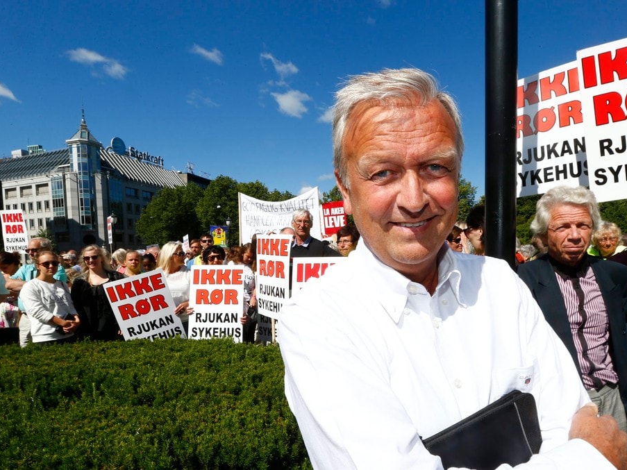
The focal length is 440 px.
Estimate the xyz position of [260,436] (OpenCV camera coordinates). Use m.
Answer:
(-0.27, 1.06, 2.38)

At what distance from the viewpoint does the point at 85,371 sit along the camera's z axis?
3.64m

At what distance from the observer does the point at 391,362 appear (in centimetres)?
118

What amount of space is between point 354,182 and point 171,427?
1.84 metres

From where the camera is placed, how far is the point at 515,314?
1.38 m

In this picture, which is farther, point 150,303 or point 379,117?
point 150,303

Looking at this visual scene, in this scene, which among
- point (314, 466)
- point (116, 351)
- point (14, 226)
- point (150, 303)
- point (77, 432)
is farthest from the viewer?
point (14, 226)

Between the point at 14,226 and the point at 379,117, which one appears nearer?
the point at 379,117

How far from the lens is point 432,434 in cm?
112

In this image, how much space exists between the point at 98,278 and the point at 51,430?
4170 mm

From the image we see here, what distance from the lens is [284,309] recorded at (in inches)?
50.2

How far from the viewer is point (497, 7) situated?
229cm

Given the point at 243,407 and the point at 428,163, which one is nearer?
the point at 428,163

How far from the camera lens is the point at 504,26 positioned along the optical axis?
229 cm

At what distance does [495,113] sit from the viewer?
2.32 meters

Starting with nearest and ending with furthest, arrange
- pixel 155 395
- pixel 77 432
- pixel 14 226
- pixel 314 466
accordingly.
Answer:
pixel 314 466, pixel 77 432, pixel 155 395, pixel 14 226

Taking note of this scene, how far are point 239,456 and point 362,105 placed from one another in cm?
189

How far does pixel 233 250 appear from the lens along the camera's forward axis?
10994 mm

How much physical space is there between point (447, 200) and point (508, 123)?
131 centimetres

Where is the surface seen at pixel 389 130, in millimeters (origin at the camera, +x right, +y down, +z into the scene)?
(220, -301, 1261)

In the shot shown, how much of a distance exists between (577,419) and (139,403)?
2.72 metres

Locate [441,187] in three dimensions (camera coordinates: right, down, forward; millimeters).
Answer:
(379, -139, 1280)

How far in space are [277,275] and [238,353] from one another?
7.26 feet
